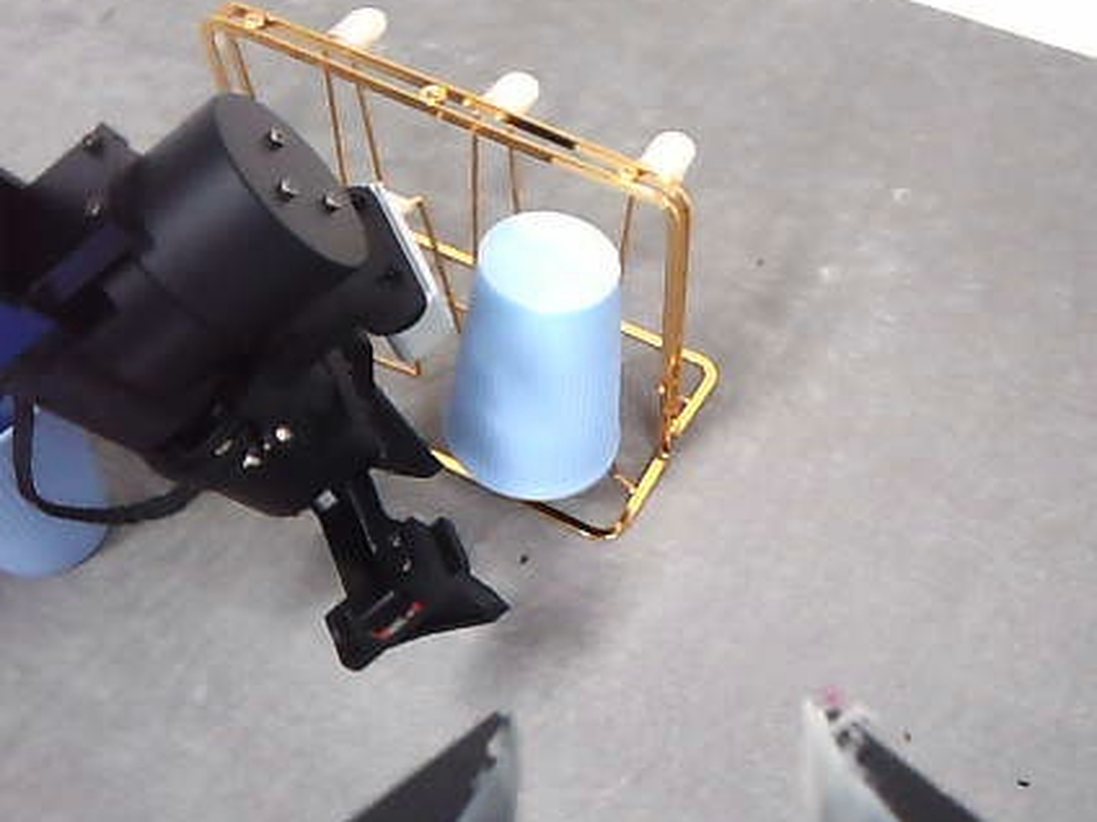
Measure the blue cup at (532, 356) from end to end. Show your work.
Real size ≈ 12.4 cm
Opposite edges: (532, 213), (532, 500)
Size in pixels = 500 - 213 = 287 px
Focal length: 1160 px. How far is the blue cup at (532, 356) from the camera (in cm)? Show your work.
Distance = focal length · real size / size in pixels = 1160 · 12.4 / 287 = 50.1 cm
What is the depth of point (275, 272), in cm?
31.8
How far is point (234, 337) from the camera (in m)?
0.33
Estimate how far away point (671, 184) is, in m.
0.45
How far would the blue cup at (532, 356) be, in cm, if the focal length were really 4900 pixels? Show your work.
Distance = focal length · real size / size in pixels = 4900 · 12.4 / 287 = 211.7 cm
